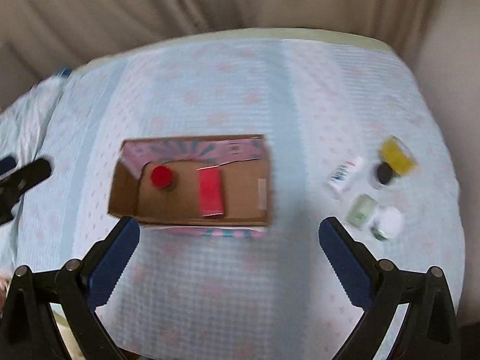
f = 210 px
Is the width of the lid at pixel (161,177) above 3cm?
yes

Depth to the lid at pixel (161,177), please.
roughly 42.2cm

